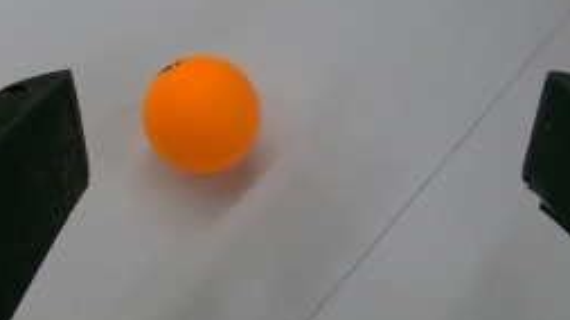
> Tell me how wide the ping-pong ball at column 199, row 107 is. [centimeters]
3.8 cm
